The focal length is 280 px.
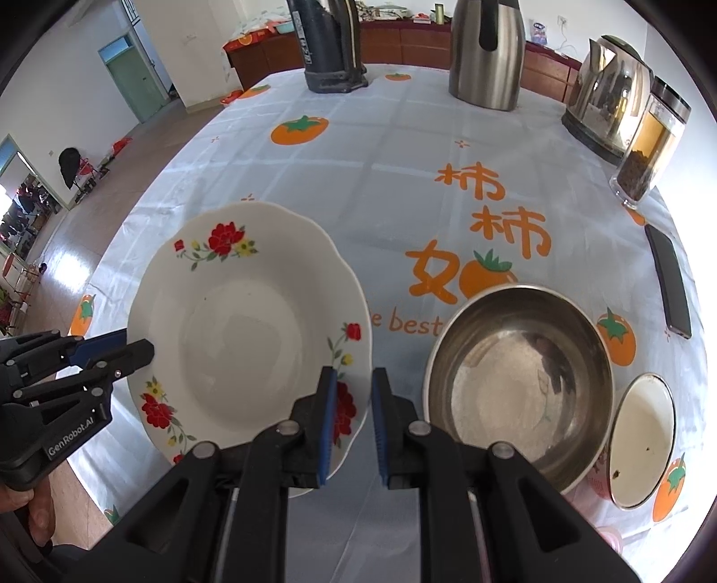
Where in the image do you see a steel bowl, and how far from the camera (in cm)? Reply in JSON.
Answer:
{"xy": [520, 385], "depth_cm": 14.8}

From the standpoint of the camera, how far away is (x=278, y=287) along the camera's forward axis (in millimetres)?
161

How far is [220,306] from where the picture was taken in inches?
6.62

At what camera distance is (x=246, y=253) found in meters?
0.16

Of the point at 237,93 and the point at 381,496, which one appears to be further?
the point at 237,93

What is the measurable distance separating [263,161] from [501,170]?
12.06 inches

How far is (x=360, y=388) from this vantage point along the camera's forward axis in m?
0.12

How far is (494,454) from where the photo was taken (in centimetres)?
6.3

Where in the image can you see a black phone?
(670, 282)

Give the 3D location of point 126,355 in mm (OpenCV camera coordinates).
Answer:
(-141, 30, 128)

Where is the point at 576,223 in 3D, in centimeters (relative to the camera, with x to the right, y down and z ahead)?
(25.2, -9.3, 21.9)

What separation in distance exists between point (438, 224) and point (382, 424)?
20.4 centimetres

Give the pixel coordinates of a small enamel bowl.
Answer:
[641, 440]

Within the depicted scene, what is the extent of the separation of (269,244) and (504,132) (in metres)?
0.38

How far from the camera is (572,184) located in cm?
24.3

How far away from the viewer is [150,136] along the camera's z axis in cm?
277.4

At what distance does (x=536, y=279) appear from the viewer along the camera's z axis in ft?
0.66

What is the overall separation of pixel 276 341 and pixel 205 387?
63mm

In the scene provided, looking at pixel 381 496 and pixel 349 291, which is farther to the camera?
pixel 381 496

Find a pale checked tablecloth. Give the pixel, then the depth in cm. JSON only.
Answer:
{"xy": [381, 179], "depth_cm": 27.2}

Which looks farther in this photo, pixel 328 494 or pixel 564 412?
pixel 328 494
